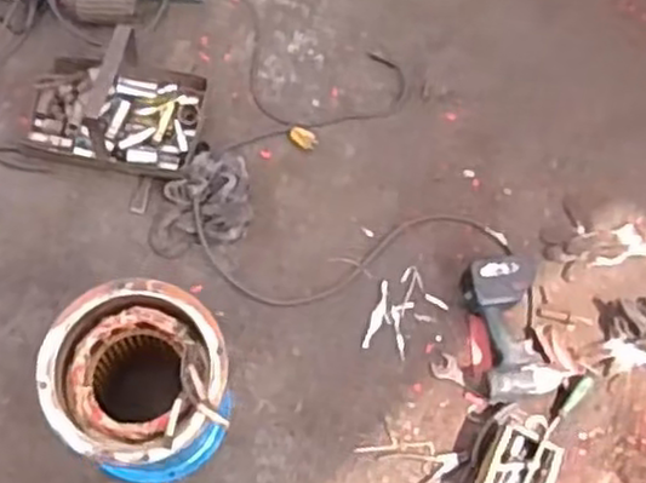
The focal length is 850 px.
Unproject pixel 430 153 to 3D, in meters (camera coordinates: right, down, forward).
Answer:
(0.206, -0.170, 1.627)

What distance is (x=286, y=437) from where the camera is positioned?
1.44 m

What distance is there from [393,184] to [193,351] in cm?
58.8

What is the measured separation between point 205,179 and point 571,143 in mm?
715

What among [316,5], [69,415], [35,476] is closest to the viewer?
[69,415]

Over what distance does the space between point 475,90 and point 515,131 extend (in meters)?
0.11

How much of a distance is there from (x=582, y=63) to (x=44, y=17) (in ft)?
3.52

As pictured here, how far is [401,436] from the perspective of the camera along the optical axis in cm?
144.4

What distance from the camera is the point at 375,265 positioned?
5.058ft

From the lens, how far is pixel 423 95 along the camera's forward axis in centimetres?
166.9

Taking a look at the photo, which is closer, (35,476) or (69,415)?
(69,415)

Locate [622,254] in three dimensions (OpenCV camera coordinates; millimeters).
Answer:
(547, 24, 1576)

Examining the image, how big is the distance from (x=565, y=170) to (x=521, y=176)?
0.09 m

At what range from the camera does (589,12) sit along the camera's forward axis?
5.671ft

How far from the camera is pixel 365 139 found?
1.63 metres

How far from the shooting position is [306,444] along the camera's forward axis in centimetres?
143.7

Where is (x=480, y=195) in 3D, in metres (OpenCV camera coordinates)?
(0.297, -0.087, 1.612)

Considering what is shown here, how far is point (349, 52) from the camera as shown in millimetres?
1694

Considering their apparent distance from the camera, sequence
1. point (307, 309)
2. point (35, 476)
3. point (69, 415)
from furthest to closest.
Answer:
point (307, 309) → point (35, 476) → point (69, 415)

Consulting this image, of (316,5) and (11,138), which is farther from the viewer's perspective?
(316,5)

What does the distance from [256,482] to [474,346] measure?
1.465 ft

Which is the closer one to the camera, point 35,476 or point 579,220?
point 35,476

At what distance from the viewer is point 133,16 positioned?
1.62 meters
